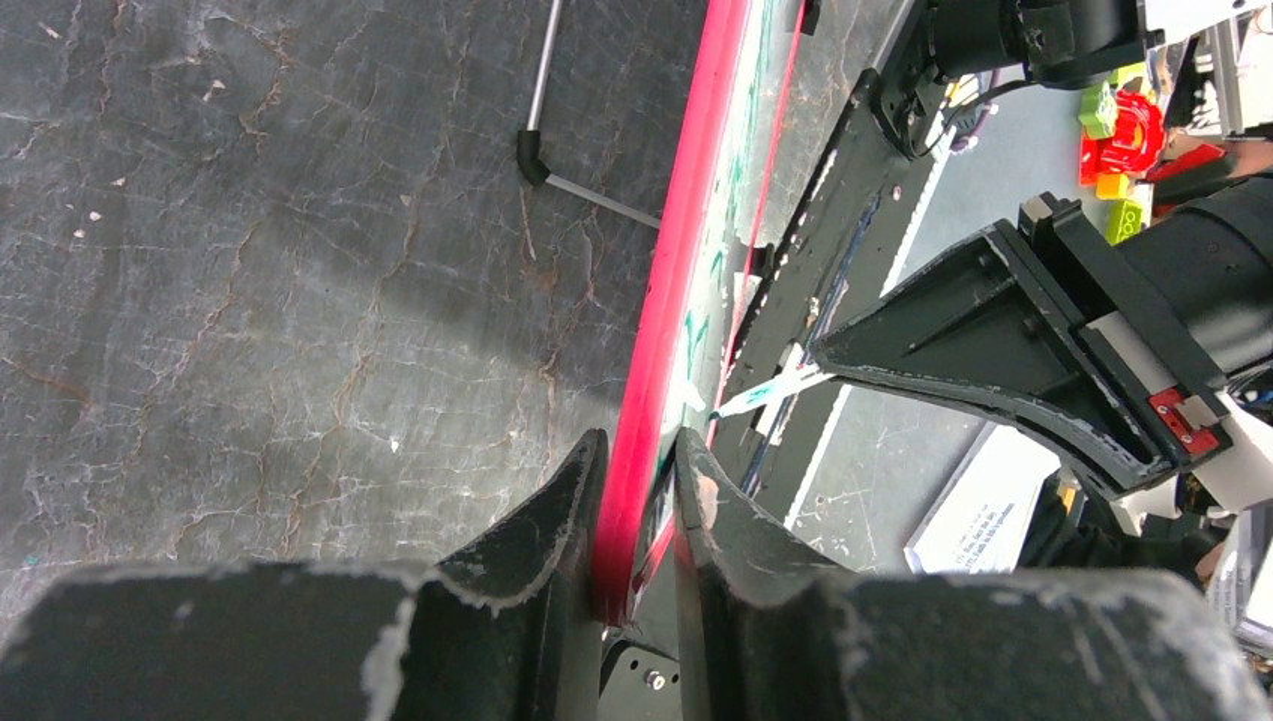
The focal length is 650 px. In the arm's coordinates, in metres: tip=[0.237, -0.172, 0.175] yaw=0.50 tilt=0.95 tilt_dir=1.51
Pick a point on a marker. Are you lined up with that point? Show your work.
Marker: at (806, 376)
Spot straight below the gripper: (404, 368)
Error right in the image ≈ 0.138 m
Error up in the image ≈ -0.004 m
Image right, in the arm's axes = (cos(yaw), sin(yaw)) = (cos(0.50), sin(0.50)) = (0.878, 0.479)
Image up, in the arm's axes = (-sin(yaw), cos(yaw)) = (-0.479, 0.878)
Move = error right × image right + error up × image up = 0.138 × (0.878, 0.479) + (-0.004) × (-0.479, 0.878) = (0.123, 0.063) m
New position = tip + move = (0.237, -0.172) + (0.123, 0.063) = (0.360, -0.109) m
Distance to move = √(0.123² + 0.063²) = 0.138 m
Lined up (within 0.02 m)? 0.138 ≥ 0.02, so no
